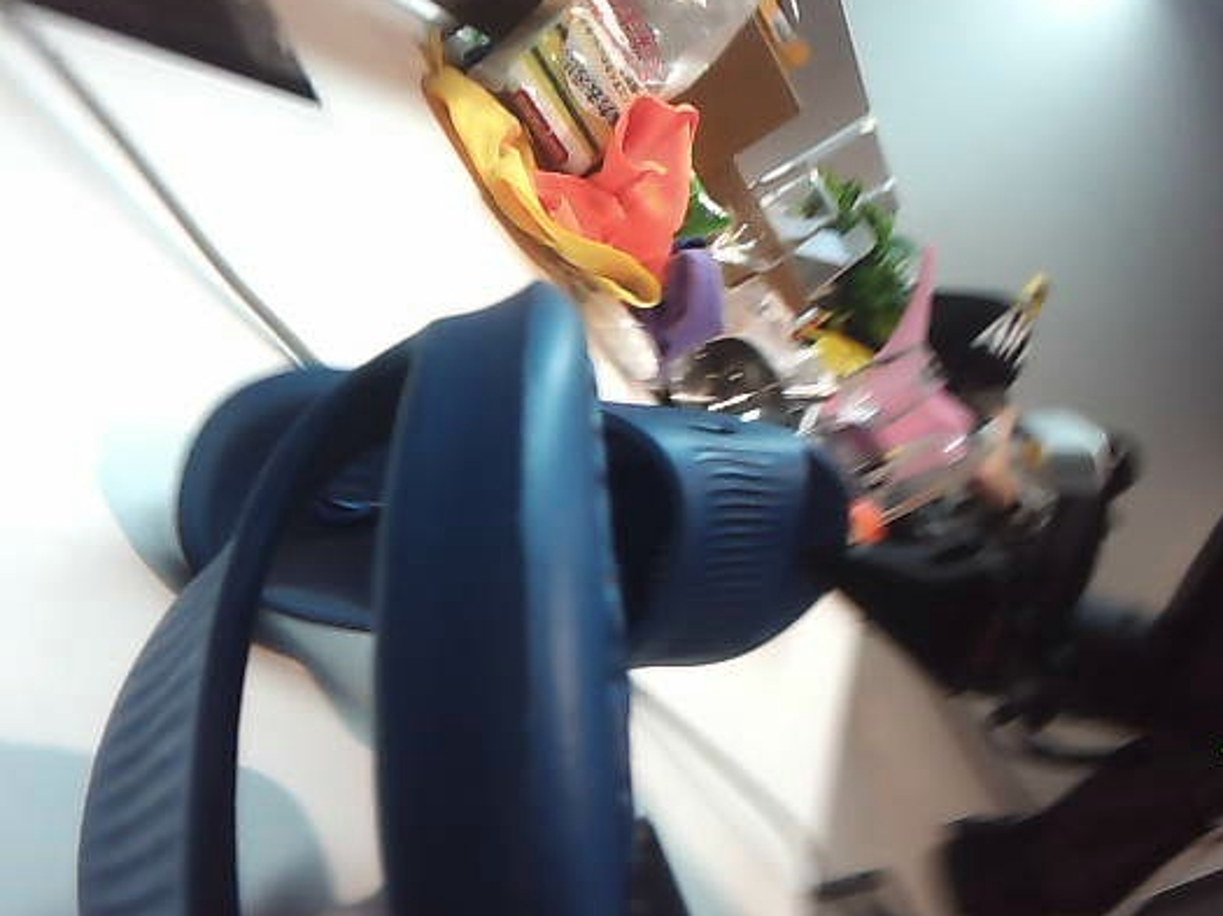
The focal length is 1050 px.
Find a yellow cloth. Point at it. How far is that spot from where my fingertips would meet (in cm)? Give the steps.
Where the fingertips would meet: at (547, 860), depth ≈ 9.5 cm
Yellow cloth: at (495, 141), depth ≈ 82.3 cm
Ahead = object depth − fingertip depth = 82.3 − 9.5 = 72.8 cm
Right of the fingertips ≈ -11.2 cm
Down from the fingertips ≈ -26.8 cm
Straight-line distance = √(ahead² + right² + down²) = √(72.8² + (-11.2)² + (-26.8)²) = 78.4 cm
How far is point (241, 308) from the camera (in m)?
0.458
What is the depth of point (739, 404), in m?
1.053
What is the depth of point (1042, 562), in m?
0.456
